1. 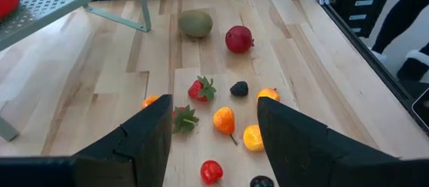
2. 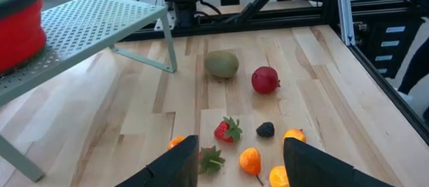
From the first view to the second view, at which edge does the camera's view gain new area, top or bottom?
Top.
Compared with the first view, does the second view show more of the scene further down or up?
Up.
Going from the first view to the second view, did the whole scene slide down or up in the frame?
Down.
